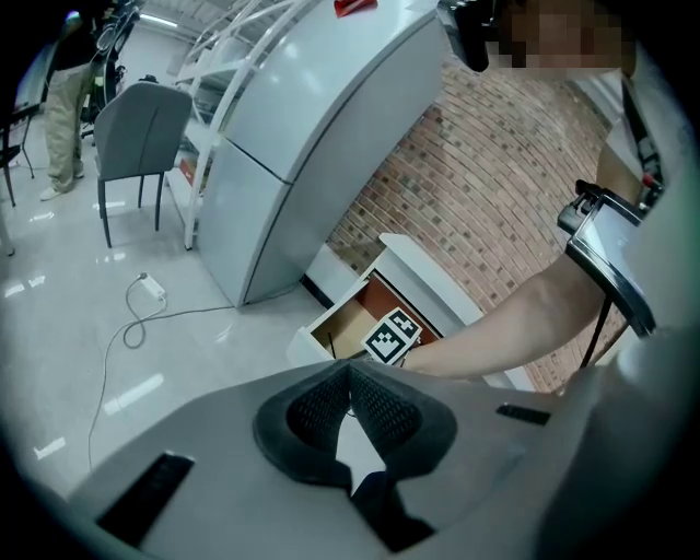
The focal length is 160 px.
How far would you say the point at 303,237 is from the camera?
2.667ft

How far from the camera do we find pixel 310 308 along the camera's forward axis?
1131 mm

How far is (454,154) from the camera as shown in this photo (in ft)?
2.23

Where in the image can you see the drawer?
[351, 318]

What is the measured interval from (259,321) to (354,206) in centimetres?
88.1

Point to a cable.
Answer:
(138, 323)

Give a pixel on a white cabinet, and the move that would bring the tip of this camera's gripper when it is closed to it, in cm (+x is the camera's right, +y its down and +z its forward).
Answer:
(294, 143), offset (-16.1, -44.5, 27.1)

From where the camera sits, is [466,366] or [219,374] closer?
[466,366]

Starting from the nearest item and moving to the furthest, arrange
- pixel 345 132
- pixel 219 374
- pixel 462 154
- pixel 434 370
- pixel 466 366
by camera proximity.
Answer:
1. pixel 466 366
2. pixel 434 370
3. pixel 345 132
4. pixel 219 374
5. pixel 462 154

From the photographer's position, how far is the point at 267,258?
68.7 centimetres

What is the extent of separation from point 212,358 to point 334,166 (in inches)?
37.21

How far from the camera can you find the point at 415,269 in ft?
1.18

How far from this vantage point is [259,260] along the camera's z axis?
0.65 metres

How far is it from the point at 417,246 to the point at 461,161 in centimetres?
54.6

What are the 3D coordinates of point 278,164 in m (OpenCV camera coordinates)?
(-0.212, -0.352, 0.418)

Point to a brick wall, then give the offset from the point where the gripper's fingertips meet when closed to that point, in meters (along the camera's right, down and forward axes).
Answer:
(481, 164), offset (0.701, -0.678, 0.525)

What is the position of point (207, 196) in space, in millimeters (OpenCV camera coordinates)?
(-708, -427, 628)

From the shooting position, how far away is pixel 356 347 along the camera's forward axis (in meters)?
0.46

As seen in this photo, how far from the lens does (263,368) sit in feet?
2.25

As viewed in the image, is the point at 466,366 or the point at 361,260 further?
the point at 361,260

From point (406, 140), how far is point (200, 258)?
4.618ft
